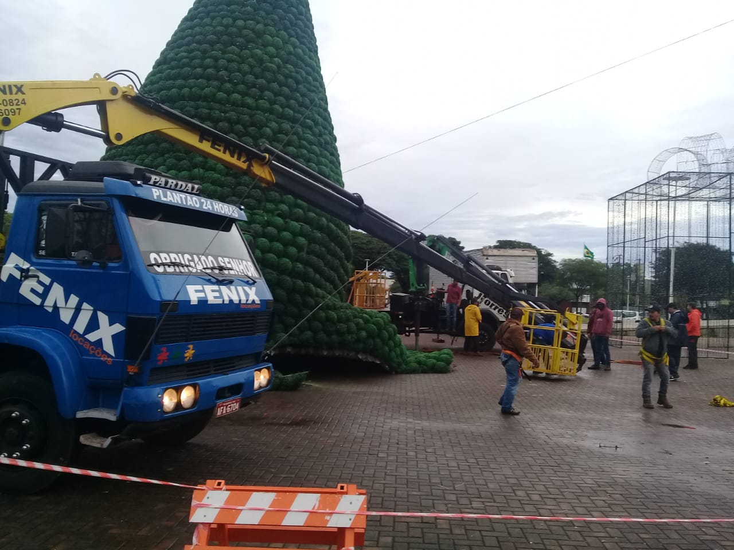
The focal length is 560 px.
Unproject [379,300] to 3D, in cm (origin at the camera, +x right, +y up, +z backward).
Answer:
(43, -85, -1872)

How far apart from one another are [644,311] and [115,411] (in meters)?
18.0

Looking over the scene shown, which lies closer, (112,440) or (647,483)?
(112,440)

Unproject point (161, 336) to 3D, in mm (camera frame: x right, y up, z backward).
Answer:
(-1618, -485, -4441)

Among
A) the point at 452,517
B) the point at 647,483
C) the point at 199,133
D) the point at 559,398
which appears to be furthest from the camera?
the point at 559,398

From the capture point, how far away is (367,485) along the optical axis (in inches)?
202

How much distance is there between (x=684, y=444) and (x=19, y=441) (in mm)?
7173

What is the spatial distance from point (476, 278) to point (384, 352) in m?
4.63

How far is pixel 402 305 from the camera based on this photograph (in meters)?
17.0

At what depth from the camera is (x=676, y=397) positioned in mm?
10070

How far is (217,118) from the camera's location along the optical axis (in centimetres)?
1077

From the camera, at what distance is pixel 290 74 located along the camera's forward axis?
457 inches

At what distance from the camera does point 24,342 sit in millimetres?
4586

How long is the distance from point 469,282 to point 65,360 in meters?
11.1

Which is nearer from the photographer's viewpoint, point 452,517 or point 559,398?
point 452,517

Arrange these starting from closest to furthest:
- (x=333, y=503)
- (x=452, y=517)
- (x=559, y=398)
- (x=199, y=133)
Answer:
(x=333, y=503)
(x=452, y=517)
(x=199, y=133)
(x=559, y=398)

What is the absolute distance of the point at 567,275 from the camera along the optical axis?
5741 centimetres

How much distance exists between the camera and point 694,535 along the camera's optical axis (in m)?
4.27

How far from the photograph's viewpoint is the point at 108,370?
4492 mm

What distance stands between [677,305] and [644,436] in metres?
10.7

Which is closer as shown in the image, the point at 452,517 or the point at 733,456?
the point at 452,517

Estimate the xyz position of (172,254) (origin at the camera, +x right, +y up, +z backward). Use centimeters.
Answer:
(-169, 18, -491)

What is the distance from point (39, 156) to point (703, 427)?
9.28 m
